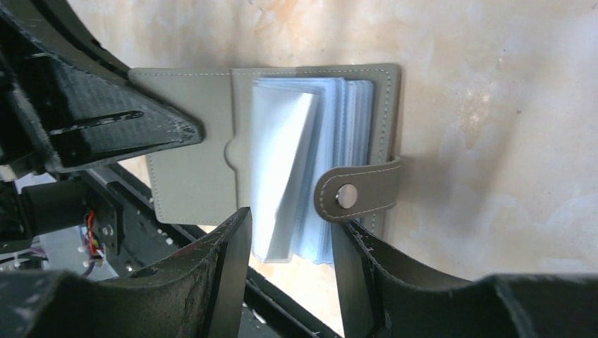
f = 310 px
I need to line up with the small grey folding card holder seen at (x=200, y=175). How far sideways? left by 0.060 m
Still short of the small grey folding card holder after the jaws advance 0.03 m straight ahead? Write 1 for yes and 0 for no. 1
